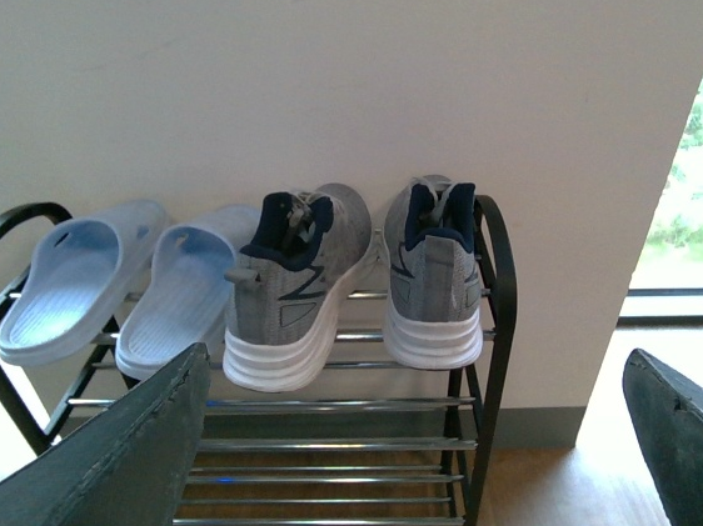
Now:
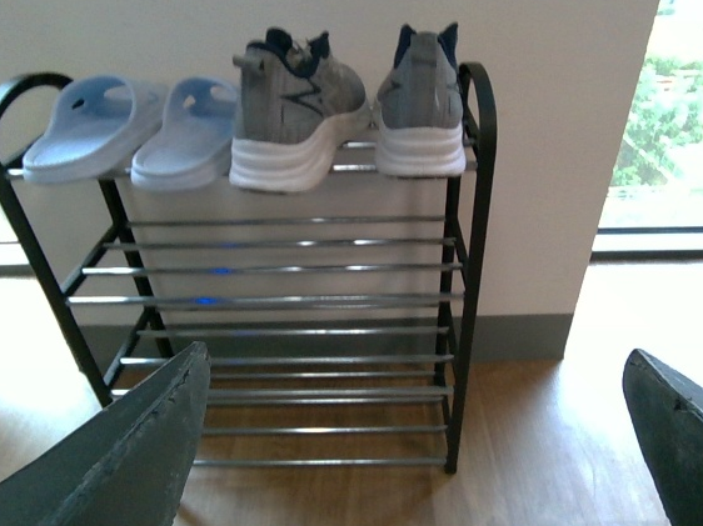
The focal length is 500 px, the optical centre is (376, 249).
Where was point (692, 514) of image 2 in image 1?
on the gripper
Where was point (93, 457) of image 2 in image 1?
on the gripper
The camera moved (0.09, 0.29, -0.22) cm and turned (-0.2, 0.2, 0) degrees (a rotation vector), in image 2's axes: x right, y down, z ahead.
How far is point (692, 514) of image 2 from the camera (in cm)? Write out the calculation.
Match in image 1: it moves with the camera, so can't triangulate
Depth ~ 8.0 cm
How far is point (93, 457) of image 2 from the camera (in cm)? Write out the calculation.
Match in image 1: it moves with the camera, so can't triangulate
Depth ~ 6.7 cm
